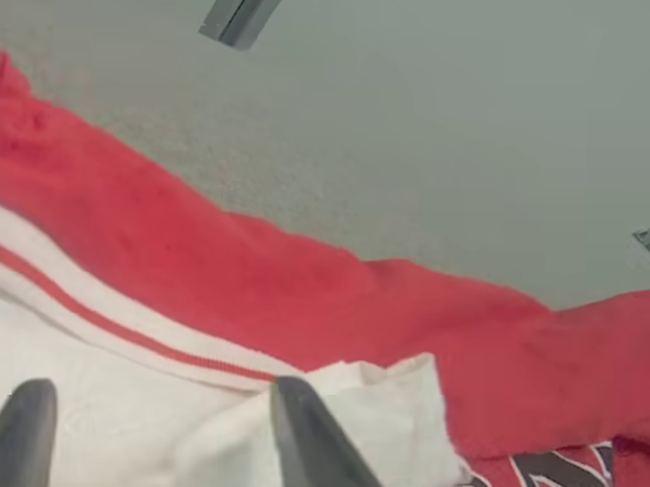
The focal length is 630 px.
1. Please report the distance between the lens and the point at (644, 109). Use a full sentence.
Looking through the camera, the point at (644, 109) is about 108.5 centimeters away.
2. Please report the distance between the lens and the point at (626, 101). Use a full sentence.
Looking through the camera, the point at (626, 101) is about 105.4 centimeters away.
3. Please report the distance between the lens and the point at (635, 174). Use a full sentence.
Looking through the camera, the point at (635, 174) is about 121.0 centimeters away.
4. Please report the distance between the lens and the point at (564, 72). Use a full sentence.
Looking through the camera, the point at (564, 72) is about 95.7 centimeters away.
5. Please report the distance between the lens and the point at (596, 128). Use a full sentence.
Looking through the camera, the point at (596, 128) is about 107.7 centimeters away.
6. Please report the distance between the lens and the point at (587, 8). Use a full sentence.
Looking through the camera, the point at (587, 8) is about 89.0 centimeters away.
